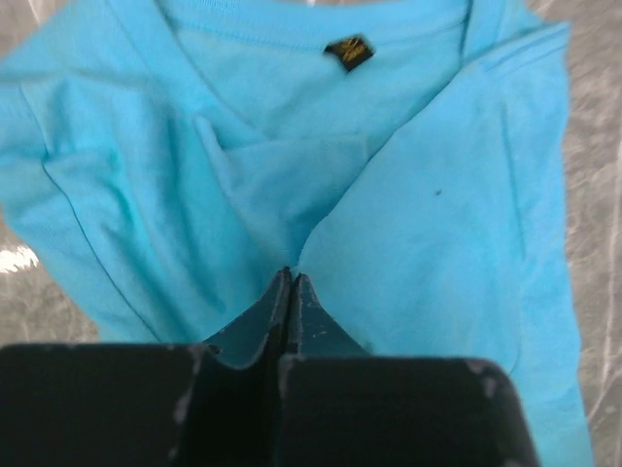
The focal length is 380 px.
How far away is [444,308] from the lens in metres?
0.196

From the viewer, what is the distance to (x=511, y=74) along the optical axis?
0.193 meters

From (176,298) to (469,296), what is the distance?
147mm

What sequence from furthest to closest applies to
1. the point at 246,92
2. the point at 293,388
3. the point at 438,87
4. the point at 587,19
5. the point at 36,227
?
1. the point at 587,19
2. the point at 438,87
3. the point at 246,92
4. the point at 36,227
5. the point at 293,388

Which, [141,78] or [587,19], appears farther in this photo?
[587,19]

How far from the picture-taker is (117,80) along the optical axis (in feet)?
0.490

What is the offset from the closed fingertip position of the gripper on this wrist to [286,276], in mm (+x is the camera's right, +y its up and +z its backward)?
(-3, 3, 10)

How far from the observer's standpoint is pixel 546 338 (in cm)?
21.3

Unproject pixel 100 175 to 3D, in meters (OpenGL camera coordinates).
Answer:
(-0.082, 0.024, -0.147)

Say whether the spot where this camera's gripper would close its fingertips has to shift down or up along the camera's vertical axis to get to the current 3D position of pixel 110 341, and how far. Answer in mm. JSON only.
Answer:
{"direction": "down", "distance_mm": 25}

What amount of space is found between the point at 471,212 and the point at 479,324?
0.198ft

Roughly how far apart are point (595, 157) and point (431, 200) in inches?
5.03

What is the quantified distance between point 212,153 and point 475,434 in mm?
151

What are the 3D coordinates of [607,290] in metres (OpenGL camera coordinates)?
(0.193, -0.035, -0.243)

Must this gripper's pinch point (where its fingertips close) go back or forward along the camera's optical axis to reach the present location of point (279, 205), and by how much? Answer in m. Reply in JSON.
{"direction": "forward", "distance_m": 0.022}

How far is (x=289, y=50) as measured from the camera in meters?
0.176

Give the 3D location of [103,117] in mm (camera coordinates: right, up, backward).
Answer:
(-79, 45, -144)

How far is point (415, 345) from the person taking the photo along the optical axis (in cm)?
18.8

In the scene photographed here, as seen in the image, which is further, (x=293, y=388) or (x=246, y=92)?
(x=246, y=92)

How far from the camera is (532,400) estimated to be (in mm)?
215

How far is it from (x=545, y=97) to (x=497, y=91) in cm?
2.9

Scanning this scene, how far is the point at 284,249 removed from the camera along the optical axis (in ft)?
0.558

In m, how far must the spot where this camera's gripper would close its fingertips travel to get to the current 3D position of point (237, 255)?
0.032

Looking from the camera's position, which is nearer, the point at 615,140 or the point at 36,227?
the point at 36,227

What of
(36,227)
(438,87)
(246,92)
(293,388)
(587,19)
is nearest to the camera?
(293,388)

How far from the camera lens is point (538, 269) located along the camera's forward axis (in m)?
0.212

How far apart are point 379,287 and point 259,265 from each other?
5.8 centimetres
